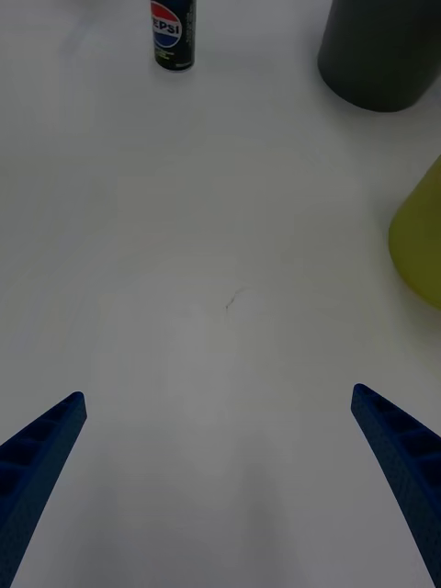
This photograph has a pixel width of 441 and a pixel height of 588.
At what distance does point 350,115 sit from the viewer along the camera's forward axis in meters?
0.474

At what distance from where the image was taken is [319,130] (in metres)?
0.455

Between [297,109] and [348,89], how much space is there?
0.074 meters

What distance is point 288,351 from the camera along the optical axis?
338 millimetres

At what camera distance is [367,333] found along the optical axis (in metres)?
0.357

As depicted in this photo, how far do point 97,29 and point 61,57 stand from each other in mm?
71

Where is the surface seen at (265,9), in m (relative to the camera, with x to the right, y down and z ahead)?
(0.072, -0.429, 0.532)

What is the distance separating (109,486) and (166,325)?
0.138m

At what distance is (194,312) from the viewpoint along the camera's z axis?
13.43 inches

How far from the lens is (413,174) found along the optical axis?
44.5 centimetres

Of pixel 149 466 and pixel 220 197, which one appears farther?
pixel 220 197

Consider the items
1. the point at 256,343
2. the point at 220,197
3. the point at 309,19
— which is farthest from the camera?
the point at 309,19

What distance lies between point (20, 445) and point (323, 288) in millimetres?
312

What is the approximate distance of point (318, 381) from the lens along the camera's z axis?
1.083 ft

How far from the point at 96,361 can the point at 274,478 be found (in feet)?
0.583

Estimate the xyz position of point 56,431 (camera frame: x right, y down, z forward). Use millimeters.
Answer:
(-55, 47, 124)

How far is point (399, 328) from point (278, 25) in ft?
1.533

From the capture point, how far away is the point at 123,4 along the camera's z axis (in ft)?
1.627

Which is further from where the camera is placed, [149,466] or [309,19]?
[309,19]

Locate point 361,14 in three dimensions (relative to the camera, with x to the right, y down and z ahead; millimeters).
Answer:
(160, -313, 394)

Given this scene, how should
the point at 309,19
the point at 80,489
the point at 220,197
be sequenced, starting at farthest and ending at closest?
1. the point at 309,19
2. the point at 220,197
3. the point at 80,489

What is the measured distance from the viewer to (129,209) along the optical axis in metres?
0.374
